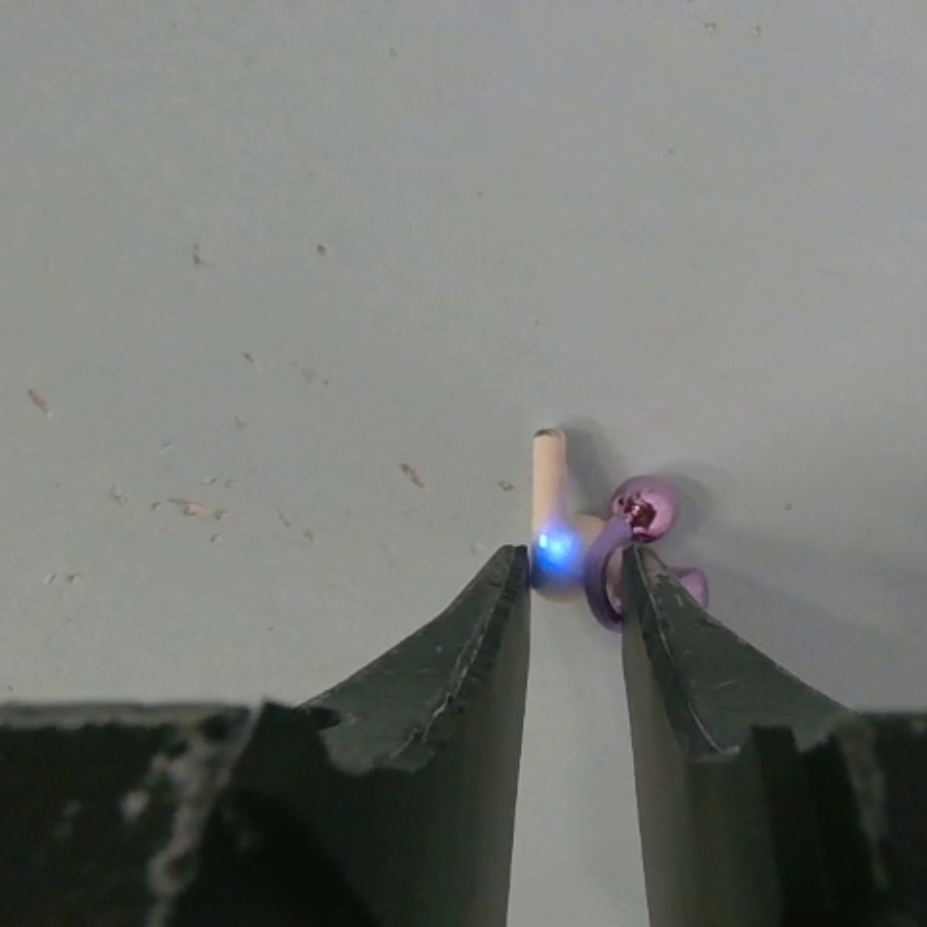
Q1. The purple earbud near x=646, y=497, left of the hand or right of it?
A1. right

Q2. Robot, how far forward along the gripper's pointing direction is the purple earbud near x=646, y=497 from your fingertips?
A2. 1.5 centimetres

